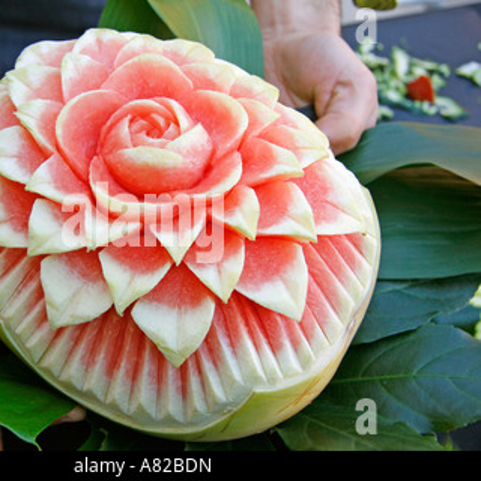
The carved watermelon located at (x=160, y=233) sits 51.3 cm from the camera.
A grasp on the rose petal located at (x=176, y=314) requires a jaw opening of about 4.6 cm.
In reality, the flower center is 6.7 cm wide.
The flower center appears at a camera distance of 52.6 cm.
